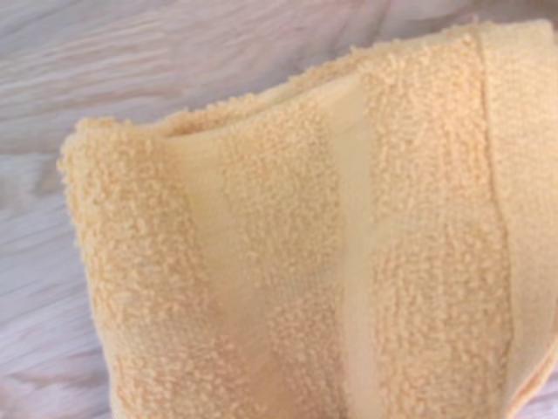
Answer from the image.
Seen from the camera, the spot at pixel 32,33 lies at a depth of 0.179 meters.
